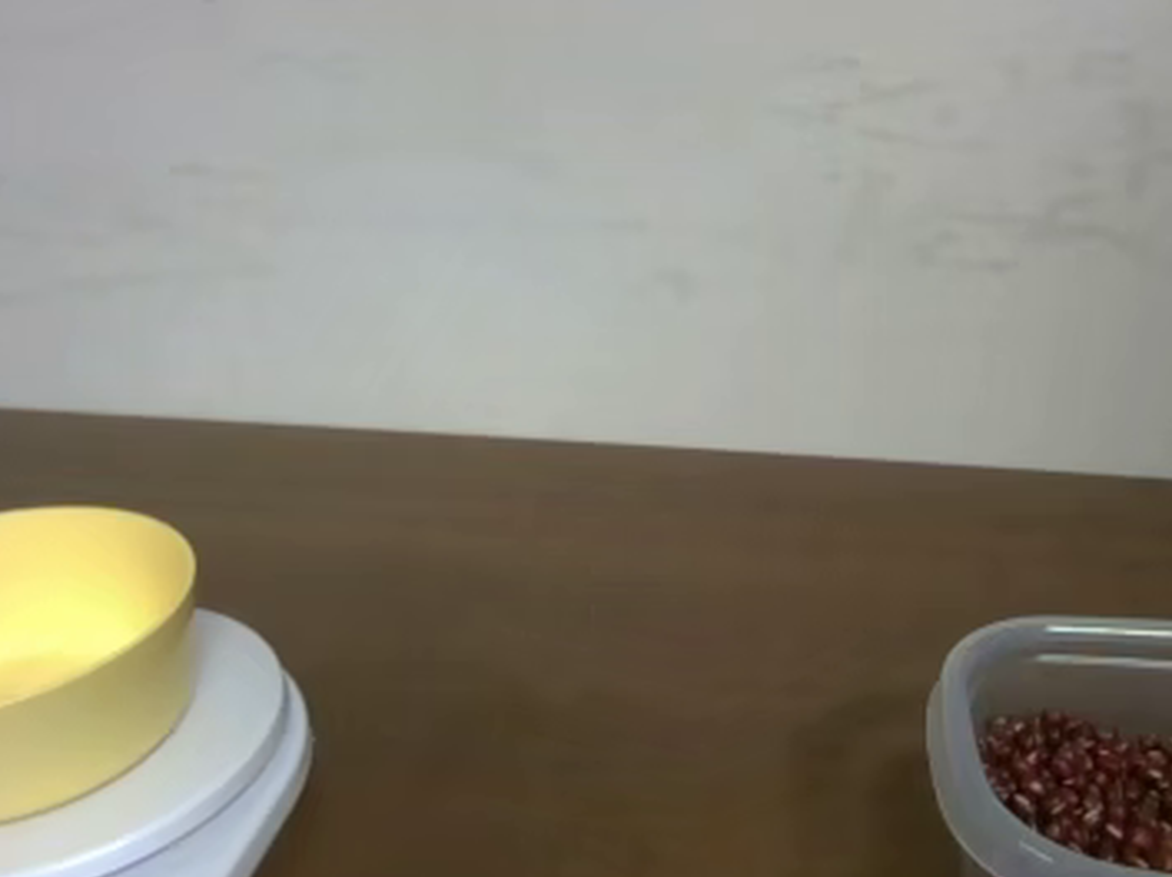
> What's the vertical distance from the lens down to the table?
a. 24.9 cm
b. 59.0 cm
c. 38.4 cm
a.
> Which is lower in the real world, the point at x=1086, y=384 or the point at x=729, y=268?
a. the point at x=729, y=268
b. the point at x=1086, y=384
b.
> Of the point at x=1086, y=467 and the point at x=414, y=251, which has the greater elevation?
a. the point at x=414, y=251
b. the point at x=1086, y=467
a.
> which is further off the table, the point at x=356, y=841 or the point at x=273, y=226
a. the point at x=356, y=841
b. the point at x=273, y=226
b.
